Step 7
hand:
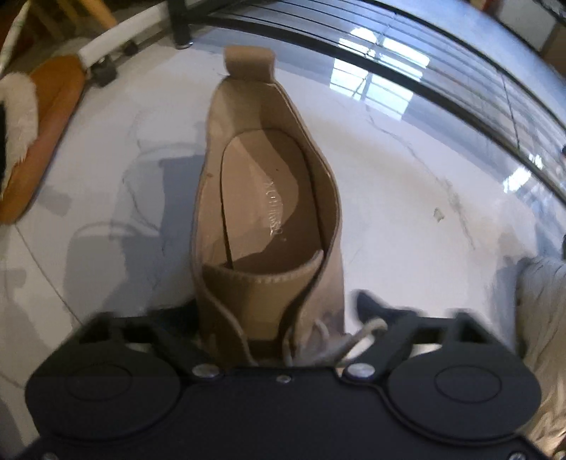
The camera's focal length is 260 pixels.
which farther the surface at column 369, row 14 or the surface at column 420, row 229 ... the surface at column 369, row 14
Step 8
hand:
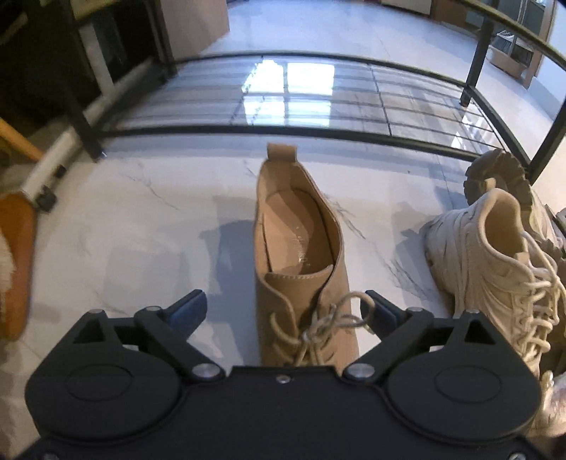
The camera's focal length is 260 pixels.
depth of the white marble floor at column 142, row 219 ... 0.31 m
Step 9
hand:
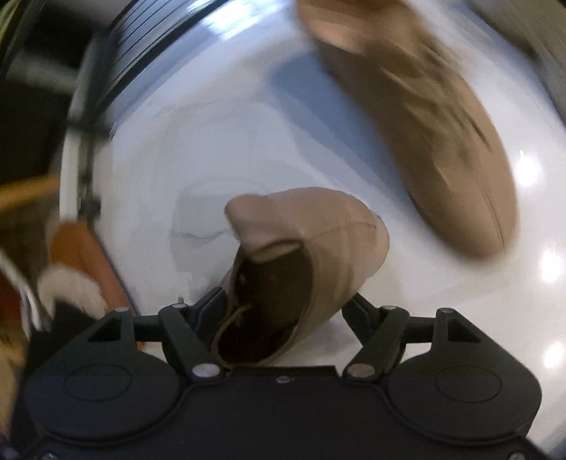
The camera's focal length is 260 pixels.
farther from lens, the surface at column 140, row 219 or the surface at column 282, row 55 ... the surface at column 140, row 219
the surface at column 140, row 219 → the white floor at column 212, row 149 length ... 0.14 m
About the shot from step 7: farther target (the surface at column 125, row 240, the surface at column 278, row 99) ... the surface at column 125, row 240
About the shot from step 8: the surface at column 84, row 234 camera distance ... 0.30 m
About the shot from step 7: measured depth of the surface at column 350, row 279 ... 0.20 m
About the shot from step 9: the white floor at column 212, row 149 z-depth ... 0.26 m
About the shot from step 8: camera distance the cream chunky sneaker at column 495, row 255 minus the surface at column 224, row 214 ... -0.14 m
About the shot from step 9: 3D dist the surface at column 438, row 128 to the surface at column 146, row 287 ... 0.34 m
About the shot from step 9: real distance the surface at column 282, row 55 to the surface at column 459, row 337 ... 0.27 m
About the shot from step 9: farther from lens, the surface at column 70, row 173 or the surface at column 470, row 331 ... the surface at column 70, row 173
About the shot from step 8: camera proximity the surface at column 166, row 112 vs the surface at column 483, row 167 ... the surface at column 483, row 167
